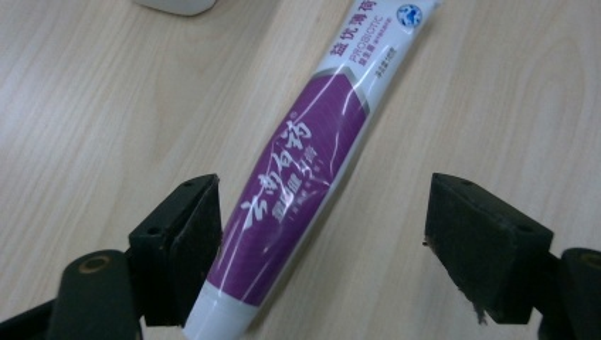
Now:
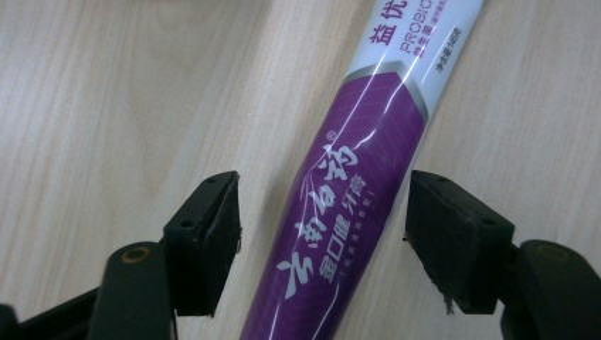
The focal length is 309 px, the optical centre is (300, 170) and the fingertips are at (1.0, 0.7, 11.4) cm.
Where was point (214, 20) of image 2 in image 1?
[225, 38]
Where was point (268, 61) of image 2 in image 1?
[260, 68]
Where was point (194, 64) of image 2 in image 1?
[206, 67]
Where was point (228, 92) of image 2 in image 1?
[227, 89]
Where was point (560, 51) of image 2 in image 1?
[480, 75]
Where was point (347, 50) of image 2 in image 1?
[319, 64]
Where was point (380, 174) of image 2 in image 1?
[329, 148]
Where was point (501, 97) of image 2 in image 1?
[433, 105]
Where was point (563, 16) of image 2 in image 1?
[482, 51]
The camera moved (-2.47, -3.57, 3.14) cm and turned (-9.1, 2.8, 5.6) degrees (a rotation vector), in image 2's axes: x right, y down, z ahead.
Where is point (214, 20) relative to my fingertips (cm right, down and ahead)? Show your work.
In image 1: (225, 38)
Lens distortion: small
Without the rotation = (225, 38) rotated by (9.1, -2.8, -5.6) degrees = (185, -17)
Shift in y = -17 - 20 = -37 px
Pixels from centre = -17 - 170 = -187 px
Depth = (focal length × move down - pixels from centre × move ahead) / shift = (309 × (-3.57) - (-187) × 3.14) / (-37) = (-1103.13 - (-587.18)) / (-37) = -515.95 / (-37) = 13.9 cm
Right of the camera = (x - centre x) × depth / focal length = (214 - 300) × 13.9 / 309 = -3.9 cm
Down from the camera = (y - centre y) × depth / focal length = (20 - 170) × 13.9 / 309 = -6.7 cm
From the fingertips = (right, down, depth) - fingertips = (-3.9, -6.7, 13.9) - (1.0, 0.7, 11.4) = (-4.9, -7.4, 2.5) cm
Between the fingers? no
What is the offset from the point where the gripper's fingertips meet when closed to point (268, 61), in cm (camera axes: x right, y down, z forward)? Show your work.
In image 1: (260, 68)
Lens distortion: small
Without the rotation = (260, 68) rotated by (9.1, -2.8, -5.6) degrees = (228, 15)
Shift in y = 15 - 61 = -46 px
Pixels from centre = 15 - 170 = -155 px
Depth = (focal length × move down - pixels from centre × move ahead) / shift = (309 × (-3.57) - (-155) × 3.14) / (-46) = (-1103.13 - (-486.7)) / (-46) = -616.43 / (-46) = 13.4 cm
Right of the camera = (x - centre x) × depth / focal length = (268 - 300) × 13.4 / 309 = -1.4 cm
Down from the camera = (y - centre y) × depth / focal length = (61 - 170) × 13.4 / 309 = -4.7 cm
From the fingertips = (right, down, depth) - fingertips = (-1.4, -4.7, 13.4) - (1.0, 0.7, 11.4) = (-2.4, -5.4, 2.0) cm
Between the fingers? no
